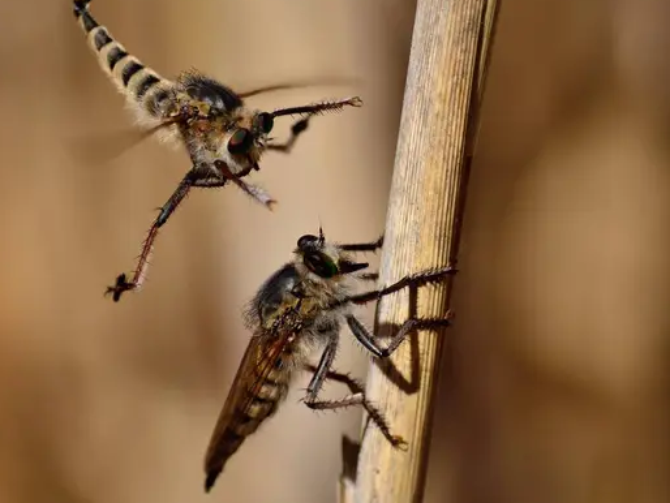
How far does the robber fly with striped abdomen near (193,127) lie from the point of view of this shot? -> About 12.5cm.
